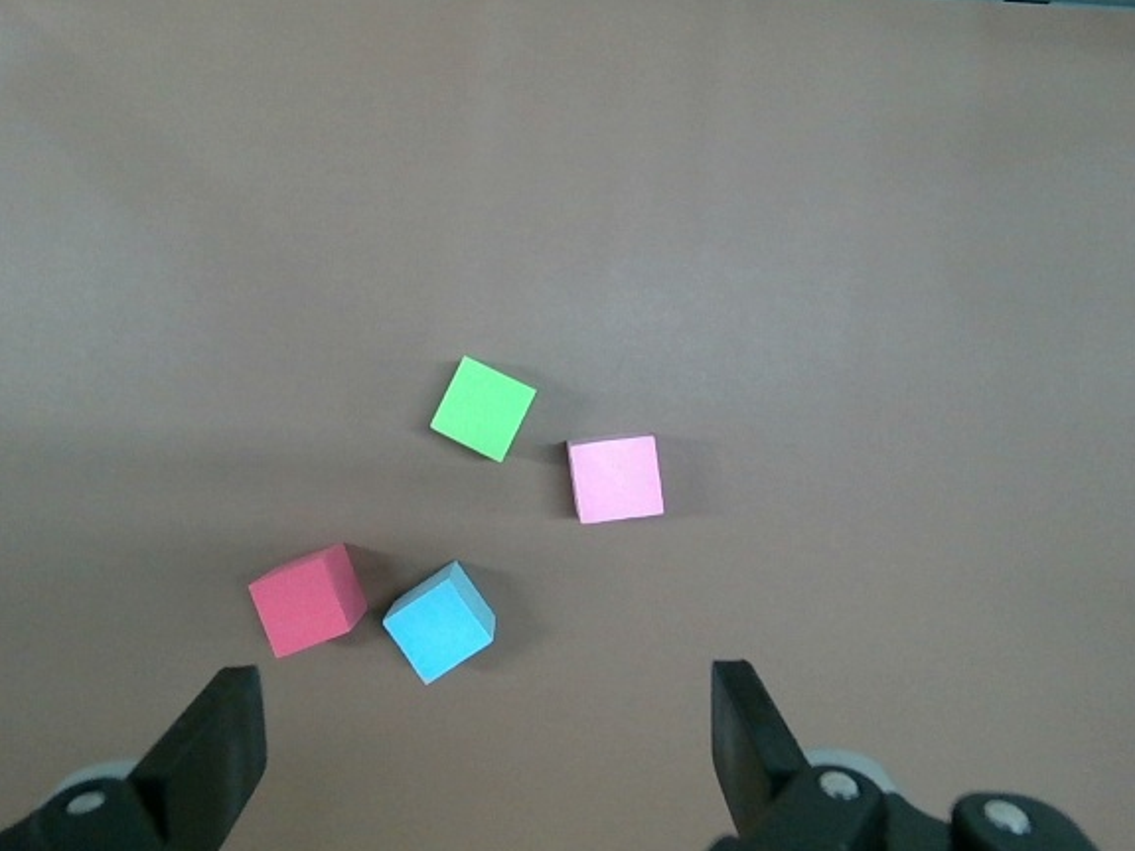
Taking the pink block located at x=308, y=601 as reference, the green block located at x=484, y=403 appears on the right side in the photo.
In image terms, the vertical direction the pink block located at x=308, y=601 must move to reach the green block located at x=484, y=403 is up.
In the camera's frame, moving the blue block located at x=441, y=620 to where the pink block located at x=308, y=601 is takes 99 mm left, 14 mm up and 2 mm forward.
